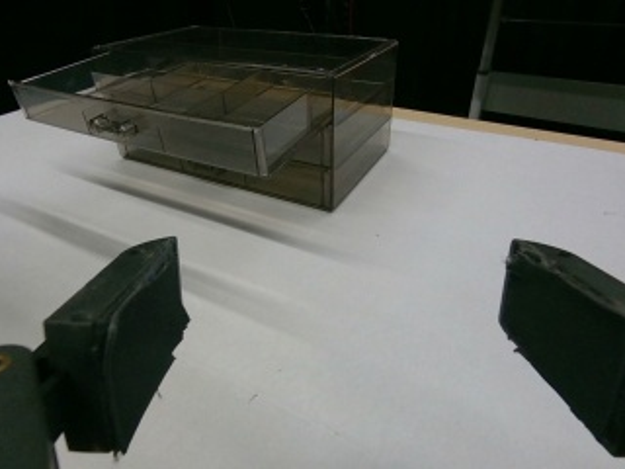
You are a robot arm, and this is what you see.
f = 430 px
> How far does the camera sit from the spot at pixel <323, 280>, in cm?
~26.3 centimeters
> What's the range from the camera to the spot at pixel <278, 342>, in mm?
~222 millimeters
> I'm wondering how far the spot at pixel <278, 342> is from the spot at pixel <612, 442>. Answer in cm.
~16.7 centimeters
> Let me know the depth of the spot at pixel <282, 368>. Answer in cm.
~20.9 centimeters
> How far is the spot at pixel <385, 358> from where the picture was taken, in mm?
~213 millimeters
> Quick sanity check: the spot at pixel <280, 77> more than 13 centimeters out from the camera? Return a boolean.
True
